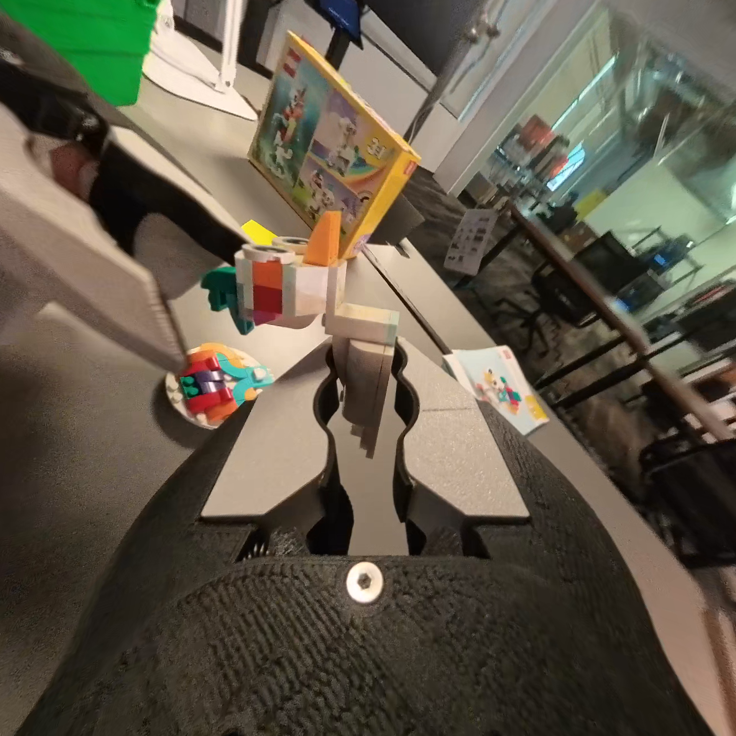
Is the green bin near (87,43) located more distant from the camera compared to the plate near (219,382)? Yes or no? yes
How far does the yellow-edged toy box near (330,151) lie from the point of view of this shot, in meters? It's roughly 0.354 meters from the lens.
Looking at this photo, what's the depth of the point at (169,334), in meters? Estimated at 0.084 meters.
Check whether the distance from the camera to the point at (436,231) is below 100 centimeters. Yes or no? no
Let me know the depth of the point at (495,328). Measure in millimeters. Around 2581 millimeters.
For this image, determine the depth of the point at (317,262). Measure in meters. That's 0.101 meters.
